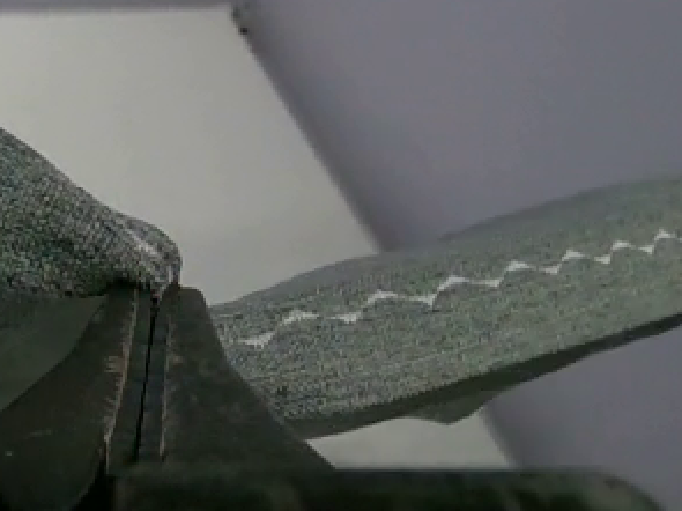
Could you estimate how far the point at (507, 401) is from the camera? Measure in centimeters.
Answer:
97.7 cm
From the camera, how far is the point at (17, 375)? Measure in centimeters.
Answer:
14.4 cm
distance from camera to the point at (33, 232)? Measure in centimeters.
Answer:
14.3 cm
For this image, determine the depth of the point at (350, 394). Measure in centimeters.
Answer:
17.5 cm
